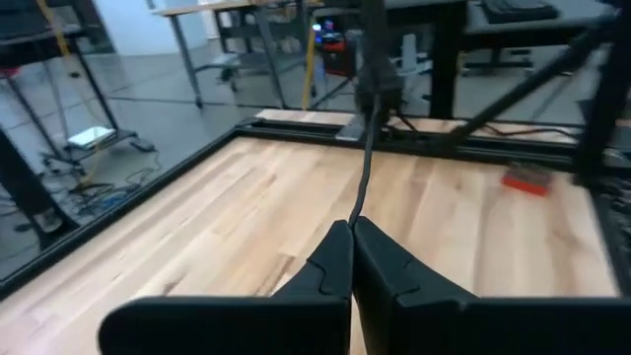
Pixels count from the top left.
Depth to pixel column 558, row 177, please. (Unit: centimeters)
around 52.0 centimeters
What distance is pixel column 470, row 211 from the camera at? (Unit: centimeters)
around 47.8 centimeters
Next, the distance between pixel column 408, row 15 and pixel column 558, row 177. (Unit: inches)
around 23.5 inches
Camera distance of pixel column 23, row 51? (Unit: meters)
around 2.076 meters
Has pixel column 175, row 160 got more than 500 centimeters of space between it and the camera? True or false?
false
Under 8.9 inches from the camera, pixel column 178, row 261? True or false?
false
